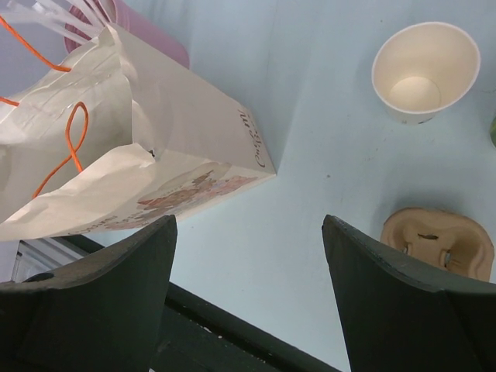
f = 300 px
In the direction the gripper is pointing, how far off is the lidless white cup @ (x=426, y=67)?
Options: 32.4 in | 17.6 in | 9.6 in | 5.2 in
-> 9.6 in
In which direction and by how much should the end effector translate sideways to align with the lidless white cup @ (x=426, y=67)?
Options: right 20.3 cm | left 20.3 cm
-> right 20.3 cm
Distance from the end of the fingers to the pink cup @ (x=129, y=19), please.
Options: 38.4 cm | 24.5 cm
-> 38.4 cm
